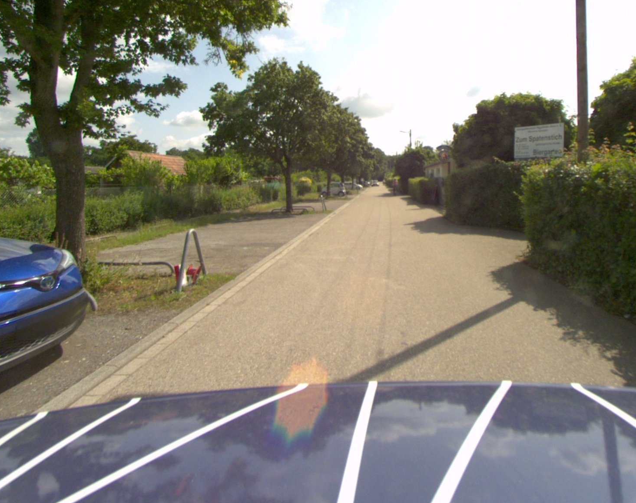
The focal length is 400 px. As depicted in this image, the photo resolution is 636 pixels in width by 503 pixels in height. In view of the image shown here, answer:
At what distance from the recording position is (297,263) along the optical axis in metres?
8.55

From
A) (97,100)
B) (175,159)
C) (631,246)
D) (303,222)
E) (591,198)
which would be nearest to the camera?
(631,246)

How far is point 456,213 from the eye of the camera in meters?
12.8

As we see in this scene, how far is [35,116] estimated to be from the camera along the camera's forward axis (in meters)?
5.90

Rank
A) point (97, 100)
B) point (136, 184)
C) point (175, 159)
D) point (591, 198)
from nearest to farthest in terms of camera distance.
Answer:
point (591, 198)
point (97, 100)
point (136, 184)
point (175, 159)

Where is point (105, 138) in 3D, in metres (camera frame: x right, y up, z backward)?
(-2.99, 1.65, -5.96)

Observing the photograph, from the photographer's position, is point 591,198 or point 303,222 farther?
point 303,222

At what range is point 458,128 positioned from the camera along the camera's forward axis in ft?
47.8

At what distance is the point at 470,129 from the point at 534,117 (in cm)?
225

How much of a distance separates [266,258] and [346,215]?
1035 cm

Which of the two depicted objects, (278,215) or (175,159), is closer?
(278,215)

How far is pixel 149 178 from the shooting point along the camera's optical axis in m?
18.8

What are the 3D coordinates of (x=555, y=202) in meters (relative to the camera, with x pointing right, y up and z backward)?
(3.53, 0.69, -5.40)

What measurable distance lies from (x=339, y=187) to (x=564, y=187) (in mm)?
36972

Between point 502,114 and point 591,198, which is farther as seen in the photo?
point 502,114

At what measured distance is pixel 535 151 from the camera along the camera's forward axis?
1105cm

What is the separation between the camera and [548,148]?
10706 mm

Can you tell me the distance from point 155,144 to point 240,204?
305 inches

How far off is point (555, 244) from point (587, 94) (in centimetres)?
265

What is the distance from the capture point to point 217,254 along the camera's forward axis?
10153mm

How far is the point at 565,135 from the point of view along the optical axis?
1026 cm

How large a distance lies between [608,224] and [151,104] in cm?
736

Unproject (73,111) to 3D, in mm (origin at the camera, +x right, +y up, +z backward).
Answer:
(-3515, 2065, -6076)
